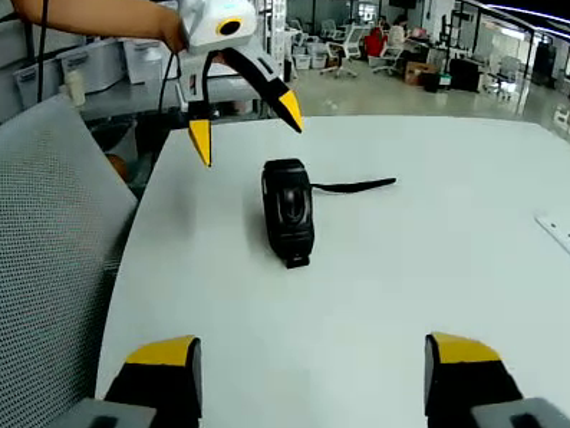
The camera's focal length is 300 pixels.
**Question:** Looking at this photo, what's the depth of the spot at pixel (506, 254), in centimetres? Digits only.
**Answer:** 30.0

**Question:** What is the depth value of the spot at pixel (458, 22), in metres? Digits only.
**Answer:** 4.223

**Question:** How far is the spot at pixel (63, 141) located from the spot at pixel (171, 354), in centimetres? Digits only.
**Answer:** 32.6

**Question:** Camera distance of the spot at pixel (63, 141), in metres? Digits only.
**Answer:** 0.285

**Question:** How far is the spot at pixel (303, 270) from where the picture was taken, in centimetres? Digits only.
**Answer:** 30.1

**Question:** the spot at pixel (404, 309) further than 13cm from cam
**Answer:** yes

